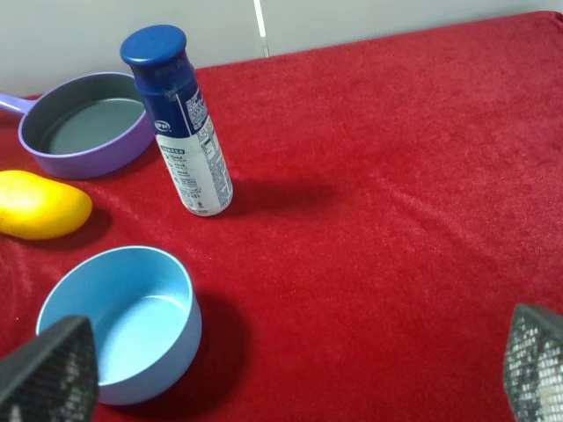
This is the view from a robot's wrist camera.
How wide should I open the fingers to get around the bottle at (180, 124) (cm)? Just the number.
4.6
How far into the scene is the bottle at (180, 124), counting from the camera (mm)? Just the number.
421
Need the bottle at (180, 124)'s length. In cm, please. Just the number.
17.7
